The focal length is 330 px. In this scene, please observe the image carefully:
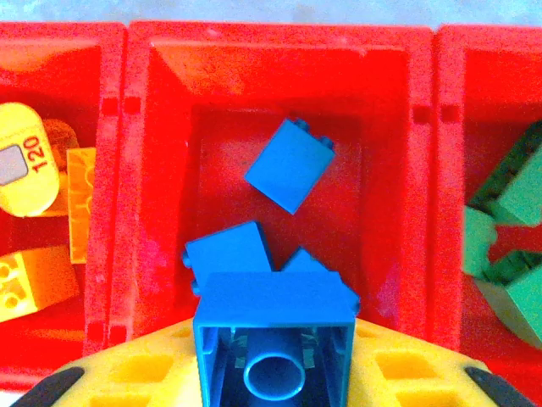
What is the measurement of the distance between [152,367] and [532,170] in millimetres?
188

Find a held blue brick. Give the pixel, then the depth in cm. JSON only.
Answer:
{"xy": [275, 335], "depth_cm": 8.2}

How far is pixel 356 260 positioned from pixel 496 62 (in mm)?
117

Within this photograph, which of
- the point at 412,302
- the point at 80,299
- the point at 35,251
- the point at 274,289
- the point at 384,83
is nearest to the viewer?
the point at 274,289

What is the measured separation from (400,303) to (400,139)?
6.3 cm

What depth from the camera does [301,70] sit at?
14.6 cm

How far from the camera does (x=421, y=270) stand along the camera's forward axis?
0.122 meters

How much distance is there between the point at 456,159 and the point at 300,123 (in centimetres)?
7.9

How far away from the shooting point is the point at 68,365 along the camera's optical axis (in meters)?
0.064

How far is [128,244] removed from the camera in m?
0.128

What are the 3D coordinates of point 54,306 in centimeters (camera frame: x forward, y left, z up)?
(20.8, 13.7, -6.3)

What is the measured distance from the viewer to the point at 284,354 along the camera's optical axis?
0.249 ft

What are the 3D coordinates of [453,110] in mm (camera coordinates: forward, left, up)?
(123, -68, 36)

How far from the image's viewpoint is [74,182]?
0.614 feet

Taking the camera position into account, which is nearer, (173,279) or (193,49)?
(193,49)

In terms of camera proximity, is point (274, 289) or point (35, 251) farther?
point (35, 251)

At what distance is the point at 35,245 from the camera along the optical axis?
0.692 feet

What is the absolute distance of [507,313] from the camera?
17.6cm
